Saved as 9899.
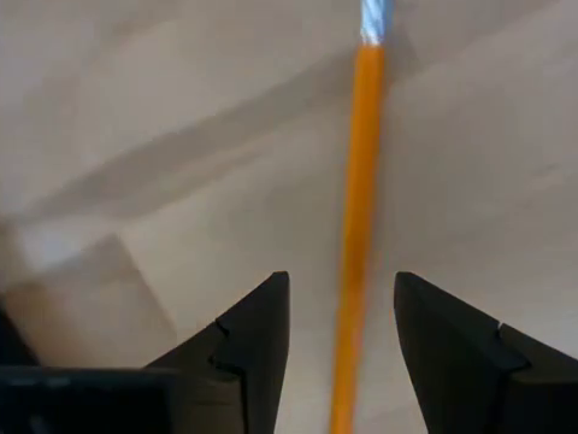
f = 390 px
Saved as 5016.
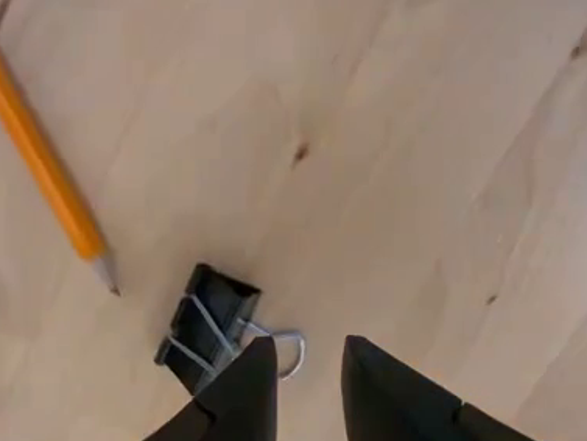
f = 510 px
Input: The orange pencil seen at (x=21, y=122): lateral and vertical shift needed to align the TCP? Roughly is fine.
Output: 3 in to the left, 2 in up
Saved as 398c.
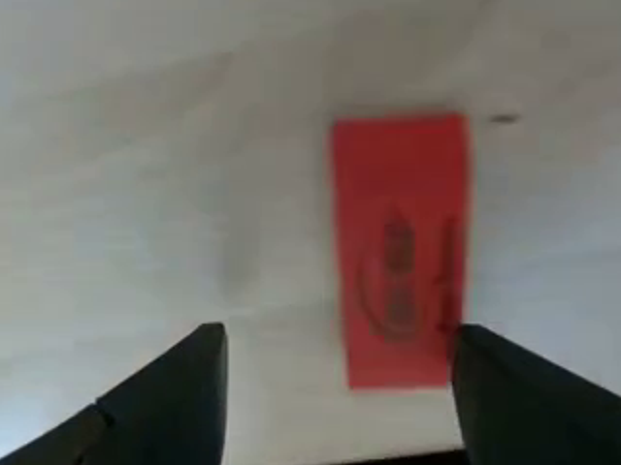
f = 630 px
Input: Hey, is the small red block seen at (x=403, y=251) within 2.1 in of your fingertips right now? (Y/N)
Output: Y
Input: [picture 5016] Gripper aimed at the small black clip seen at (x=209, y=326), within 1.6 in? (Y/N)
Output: Y
